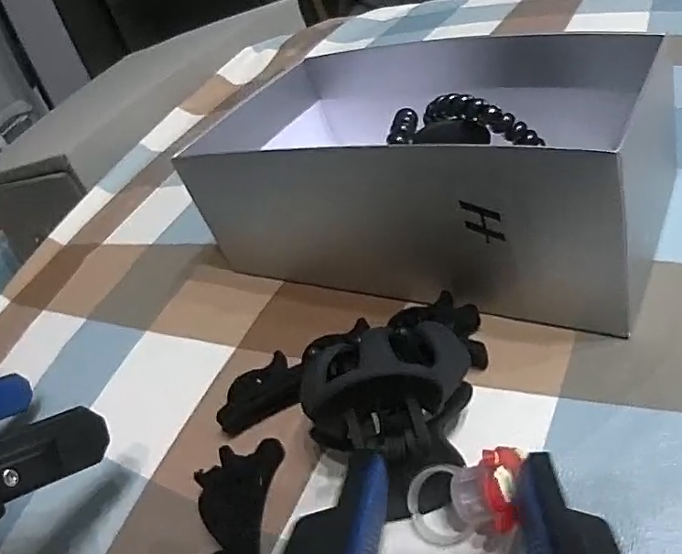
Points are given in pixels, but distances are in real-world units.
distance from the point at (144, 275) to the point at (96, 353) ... 58mm.
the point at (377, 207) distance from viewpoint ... 180mm.
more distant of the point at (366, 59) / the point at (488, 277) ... The point at (366, 59).
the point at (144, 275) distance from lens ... 309mm.
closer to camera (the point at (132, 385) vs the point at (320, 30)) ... The point at (132, 385).
